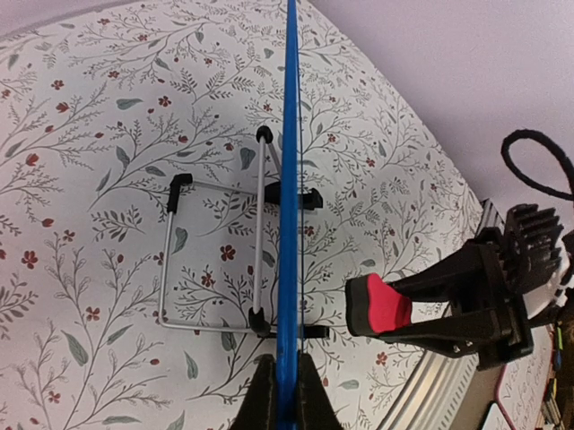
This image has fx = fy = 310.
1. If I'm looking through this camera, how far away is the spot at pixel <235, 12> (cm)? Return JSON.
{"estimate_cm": 48.0}
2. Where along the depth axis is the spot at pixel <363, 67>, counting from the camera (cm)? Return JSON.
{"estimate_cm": 59.2}
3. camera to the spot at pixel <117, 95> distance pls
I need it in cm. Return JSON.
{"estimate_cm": 31.1}
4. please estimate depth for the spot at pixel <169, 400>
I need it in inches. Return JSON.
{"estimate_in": 8.7}
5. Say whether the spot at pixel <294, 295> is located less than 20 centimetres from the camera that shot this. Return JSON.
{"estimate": true}
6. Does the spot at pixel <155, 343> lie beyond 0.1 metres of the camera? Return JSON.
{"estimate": true}
